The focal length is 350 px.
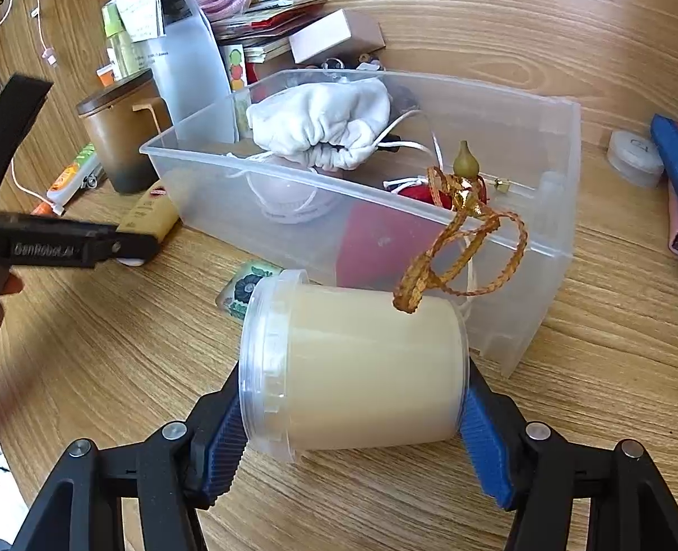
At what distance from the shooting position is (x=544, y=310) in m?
0.103

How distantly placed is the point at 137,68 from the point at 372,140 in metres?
0.357

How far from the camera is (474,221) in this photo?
0.097 m

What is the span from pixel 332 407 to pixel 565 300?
14.6 cm

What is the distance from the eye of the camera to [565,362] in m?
0.137

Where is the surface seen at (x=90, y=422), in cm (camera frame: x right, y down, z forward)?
(-14.1, 8.2, 14.4)

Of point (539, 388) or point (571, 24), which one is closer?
point (539, 388)

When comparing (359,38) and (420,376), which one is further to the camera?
(359,38)

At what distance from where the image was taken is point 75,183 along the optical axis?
1.085 ft

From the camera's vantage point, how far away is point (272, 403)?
0.297 feet

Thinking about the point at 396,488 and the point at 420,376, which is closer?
the point at 420,376

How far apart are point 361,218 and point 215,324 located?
0.350 ft

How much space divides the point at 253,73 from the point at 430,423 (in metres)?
0.343

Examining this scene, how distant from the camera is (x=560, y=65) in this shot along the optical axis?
23.9 cm

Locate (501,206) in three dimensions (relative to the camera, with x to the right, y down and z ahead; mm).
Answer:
(111, -48, 216)

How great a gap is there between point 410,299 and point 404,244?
0.044 meters

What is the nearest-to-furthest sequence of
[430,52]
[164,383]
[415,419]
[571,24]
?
[415,419] → [164,383] → [571,24] → [430,52]

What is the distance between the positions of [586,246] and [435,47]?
0.836ft

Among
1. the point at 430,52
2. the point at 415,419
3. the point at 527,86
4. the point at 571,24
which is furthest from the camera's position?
the point at 430,52

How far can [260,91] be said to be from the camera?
270 millimetres

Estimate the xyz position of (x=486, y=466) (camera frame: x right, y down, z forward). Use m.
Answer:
(0.036, 0.048, 0.071)

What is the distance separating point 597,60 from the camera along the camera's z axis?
0.211 meters

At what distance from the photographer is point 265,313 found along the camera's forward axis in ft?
0.324
